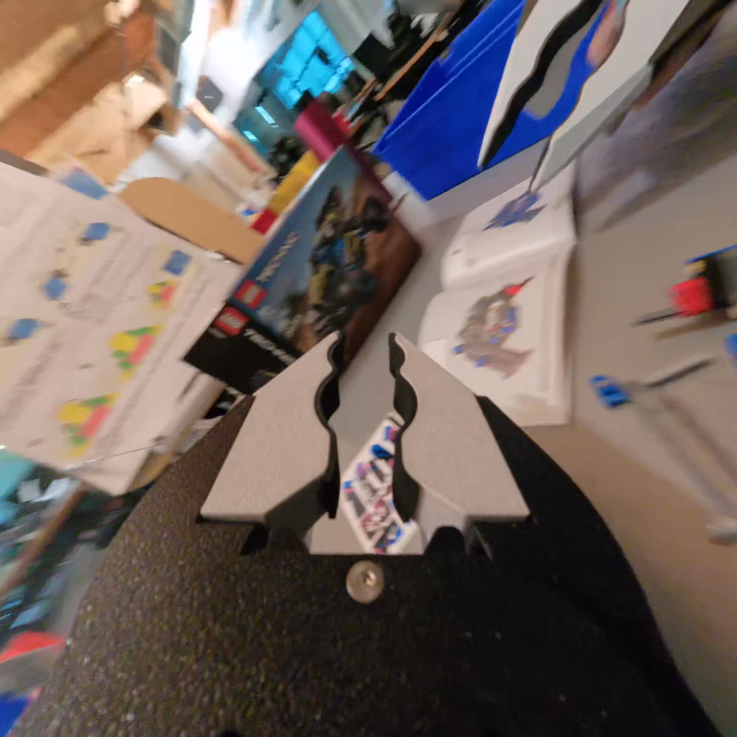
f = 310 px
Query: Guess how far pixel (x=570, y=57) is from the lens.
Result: It's about 7.7 inches away.
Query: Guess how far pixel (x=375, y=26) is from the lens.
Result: It's about 195.2 inches away.
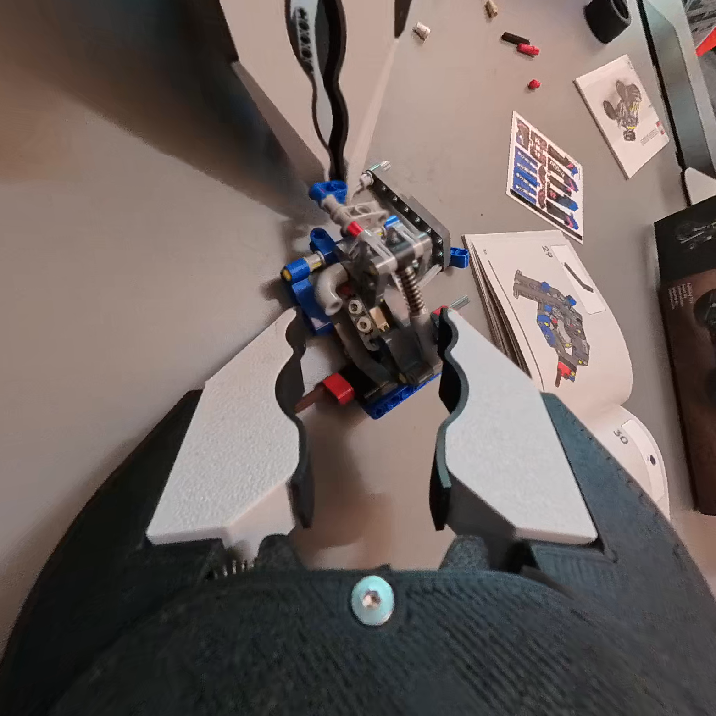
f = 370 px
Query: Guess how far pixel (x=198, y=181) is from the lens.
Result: It's about 6.0 inches away.
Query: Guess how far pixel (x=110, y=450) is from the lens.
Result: It's about 4.9 inches away.
